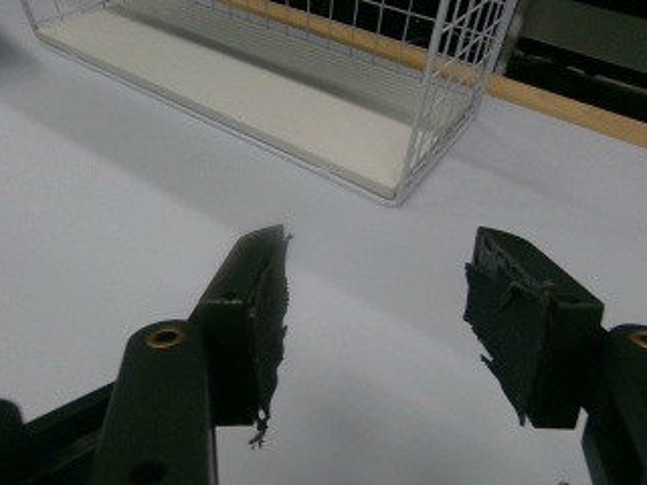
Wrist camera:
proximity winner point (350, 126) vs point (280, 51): Point (350, 126)
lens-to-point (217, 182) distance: 0.309 meters
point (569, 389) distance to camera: 0.076 meters
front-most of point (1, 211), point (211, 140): Point (1, 211)
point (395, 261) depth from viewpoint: 0.270 meters
